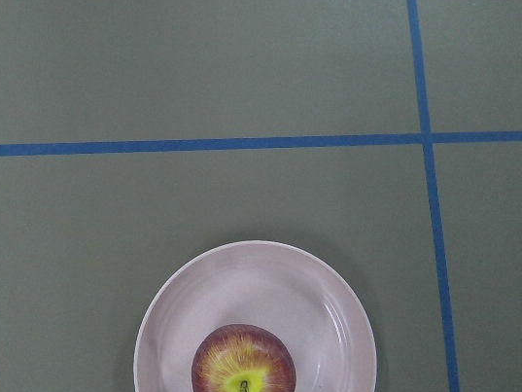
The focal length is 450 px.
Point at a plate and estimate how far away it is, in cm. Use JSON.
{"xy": [270, 285], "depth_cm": 39.8}
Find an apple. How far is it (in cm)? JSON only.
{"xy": [242, 367], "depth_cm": 32.2}
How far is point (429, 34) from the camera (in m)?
0.45
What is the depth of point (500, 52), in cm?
45.1
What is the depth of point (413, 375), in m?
0.41
